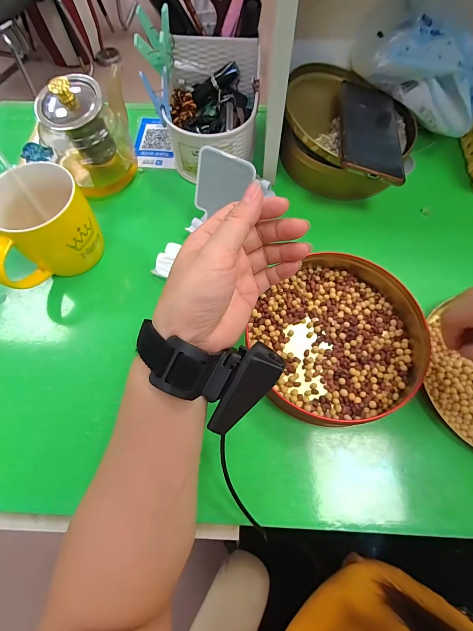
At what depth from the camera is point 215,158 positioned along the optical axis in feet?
1.003

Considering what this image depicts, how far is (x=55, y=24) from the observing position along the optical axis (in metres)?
1.558

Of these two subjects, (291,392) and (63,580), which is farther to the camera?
(291,392)

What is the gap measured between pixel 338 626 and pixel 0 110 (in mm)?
781

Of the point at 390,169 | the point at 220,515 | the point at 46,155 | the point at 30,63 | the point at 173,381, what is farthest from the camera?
the point at 30,63

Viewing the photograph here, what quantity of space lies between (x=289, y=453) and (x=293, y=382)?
6.5 centimetres

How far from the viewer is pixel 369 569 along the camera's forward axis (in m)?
0.361

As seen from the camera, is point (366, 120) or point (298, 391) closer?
point (298, 391)

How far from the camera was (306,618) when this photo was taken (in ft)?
0.954

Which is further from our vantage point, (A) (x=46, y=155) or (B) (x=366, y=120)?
(B) (x=366, y=120)

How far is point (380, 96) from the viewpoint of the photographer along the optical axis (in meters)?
0.406

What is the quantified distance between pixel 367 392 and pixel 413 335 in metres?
0.077

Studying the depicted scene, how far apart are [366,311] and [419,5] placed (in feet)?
1.104

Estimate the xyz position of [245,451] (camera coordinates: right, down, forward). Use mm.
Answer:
(8, 125, 281)

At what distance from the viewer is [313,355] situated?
12.23 inches

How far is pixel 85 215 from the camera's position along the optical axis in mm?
313

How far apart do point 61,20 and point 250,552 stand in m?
2.286

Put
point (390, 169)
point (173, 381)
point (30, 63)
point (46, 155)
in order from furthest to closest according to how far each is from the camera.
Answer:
point (30, 63)
point (390, 169)
point (46, 155)
point (173, 381)

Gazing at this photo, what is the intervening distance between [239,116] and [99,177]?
0.645ft

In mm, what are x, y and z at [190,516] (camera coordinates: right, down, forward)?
(-36, 156, 237)

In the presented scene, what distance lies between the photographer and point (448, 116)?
37.7cm

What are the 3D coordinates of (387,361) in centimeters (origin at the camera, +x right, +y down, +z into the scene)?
(15.0, 4.6, 30.3)

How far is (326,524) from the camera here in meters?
0.265
